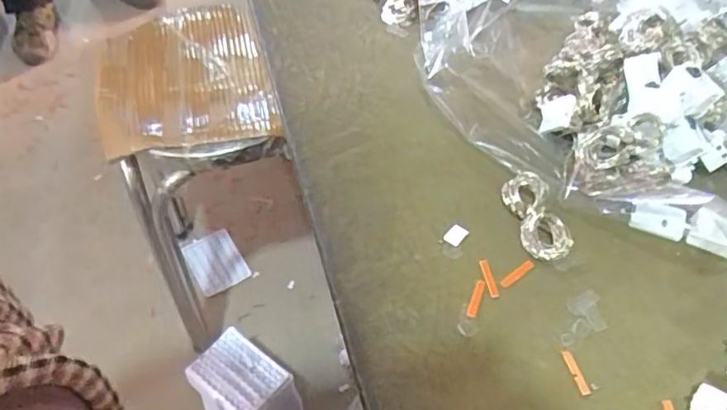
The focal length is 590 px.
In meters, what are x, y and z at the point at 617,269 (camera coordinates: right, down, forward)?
(0.132, 0.033, 0.309)

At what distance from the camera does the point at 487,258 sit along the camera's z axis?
12.25 inches

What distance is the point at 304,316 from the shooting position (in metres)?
1.063

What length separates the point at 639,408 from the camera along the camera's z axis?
261 mm

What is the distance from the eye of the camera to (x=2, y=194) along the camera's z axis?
4.139 ft

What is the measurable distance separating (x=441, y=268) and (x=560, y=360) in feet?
0.237

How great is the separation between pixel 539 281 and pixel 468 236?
4.3cm

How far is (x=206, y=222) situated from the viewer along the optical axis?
3.975 feet

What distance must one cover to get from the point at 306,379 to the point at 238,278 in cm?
23.8

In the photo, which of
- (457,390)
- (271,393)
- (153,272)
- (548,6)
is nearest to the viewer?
(457,390)

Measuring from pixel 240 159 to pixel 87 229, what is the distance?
67.2 centimetres

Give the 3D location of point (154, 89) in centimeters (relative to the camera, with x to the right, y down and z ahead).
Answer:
(-27.3, -15.0, 77.4)

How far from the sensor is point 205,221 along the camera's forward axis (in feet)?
3.961

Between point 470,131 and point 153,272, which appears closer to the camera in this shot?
point 470,131

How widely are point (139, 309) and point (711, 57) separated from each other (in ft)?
3.331

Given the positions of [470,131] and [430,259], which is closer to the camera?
[430,259]

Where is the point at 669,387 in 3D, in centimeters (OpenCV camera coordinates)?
(13.7, 8.2, 26.7)

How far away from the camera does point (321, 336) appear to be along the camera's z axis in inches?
40.55

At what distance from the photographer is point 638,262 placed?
31.1 cm

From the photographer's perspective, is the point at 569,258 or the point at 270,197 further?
the point at 270,197

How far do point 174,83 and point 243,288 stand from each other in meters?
0.463

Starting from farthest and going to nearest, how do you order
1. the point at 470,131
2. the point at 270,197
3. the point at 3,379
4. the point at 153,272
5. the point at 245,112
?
the point at 270,197, the point at 153,272, the point at 245,112, the point at 470,131, the point at 3,379

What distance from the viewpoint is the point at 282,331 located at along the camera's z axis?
3.430ft
